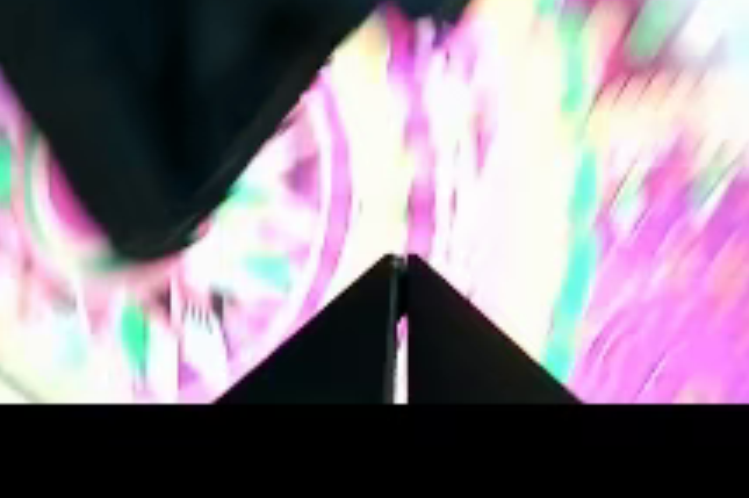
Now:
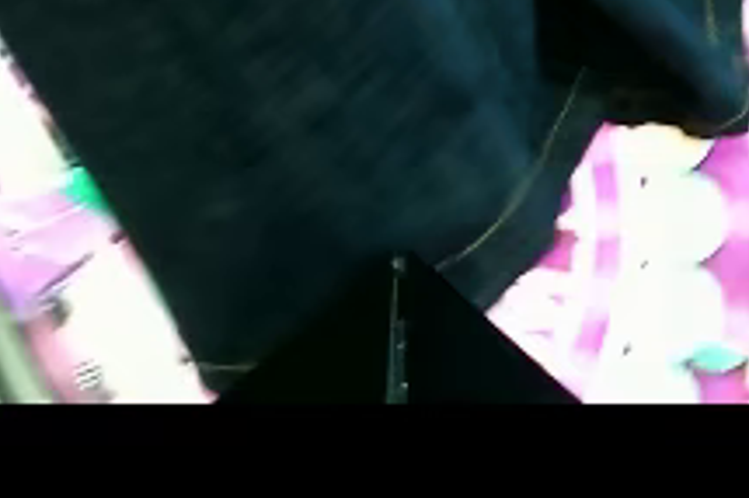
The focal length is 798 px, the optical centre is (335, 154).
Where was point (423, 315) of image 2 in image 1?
on the gripper
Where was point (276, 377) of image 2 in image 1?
on the gripper
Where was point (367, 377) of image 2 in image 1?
on the gripper
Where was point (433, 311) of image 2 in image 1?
on the gripper
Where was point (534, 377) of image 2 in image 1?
on the gripper
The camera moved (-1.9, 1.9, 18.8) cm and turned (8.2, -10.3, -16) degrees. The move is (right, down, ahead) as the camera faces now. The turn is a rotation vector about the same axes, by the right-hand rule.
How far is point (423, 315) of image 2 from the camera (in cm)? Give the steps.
In image 1: it moves with the camera, so can't triangulate
Estimated depth: about 13.4 cm
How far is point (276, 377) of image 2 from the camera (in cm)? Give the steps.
In image 1: it moves with the camera, so can't triangulate
Estimated depth: about 10.9 cm
